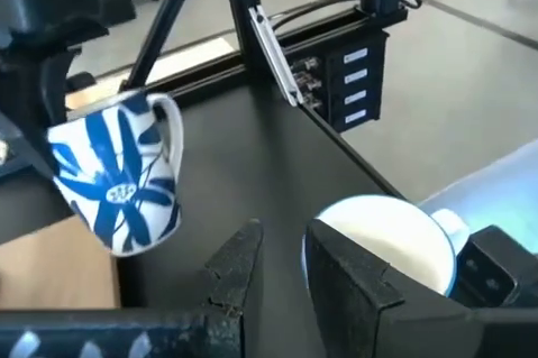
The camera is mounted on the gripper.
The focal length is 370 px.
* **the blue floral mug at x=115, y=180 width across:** 9.2 cm.
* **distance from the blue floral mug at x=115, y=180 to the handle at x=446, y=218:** 21.4 cm.
